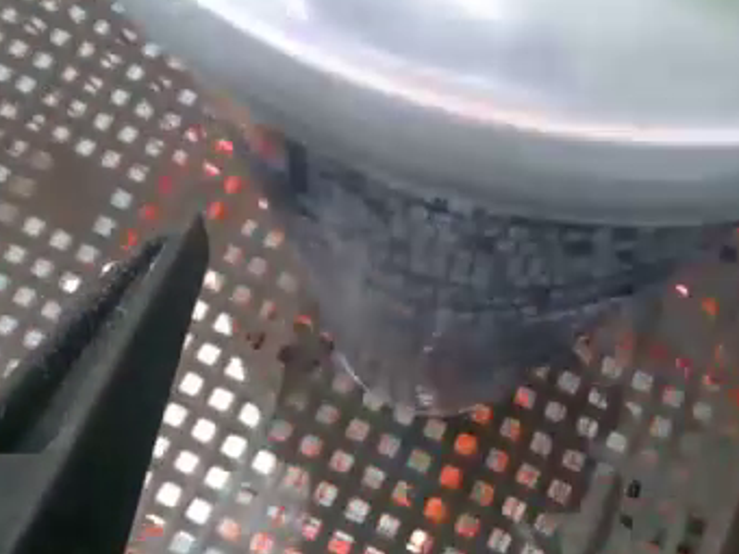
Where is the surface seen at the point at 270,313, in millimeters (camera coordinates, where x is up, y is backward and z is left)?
(-12, -238, 32)

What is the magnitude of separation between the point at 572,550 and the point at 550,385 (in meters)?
0.052

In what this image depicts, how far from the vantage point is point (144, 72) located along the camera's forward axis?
0.837ft

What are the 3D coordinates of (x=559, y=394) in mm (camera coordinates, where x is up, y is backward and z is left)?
(-38, -228, -62)

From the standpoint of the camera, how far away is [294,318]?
0.238 meters

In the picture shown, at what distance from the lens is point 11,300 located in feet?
0.795

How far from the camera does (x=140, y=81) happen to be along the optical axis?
25.5 cm

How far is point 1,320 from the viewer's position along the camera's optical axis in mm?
241

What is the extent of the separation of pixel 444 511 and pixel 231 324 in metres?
0.090

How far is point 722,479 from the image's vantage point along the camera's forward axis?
0.716 ft

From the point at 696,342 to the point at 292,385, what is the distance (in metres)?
0.131

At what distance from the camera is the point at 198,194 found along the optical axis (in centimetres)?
24.5

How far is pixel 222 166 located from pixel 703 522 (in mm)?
192

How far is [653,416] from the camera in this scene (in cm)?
22.4

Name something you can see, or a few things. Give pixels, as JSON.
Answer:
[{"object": "can", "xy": [468, 283]}]
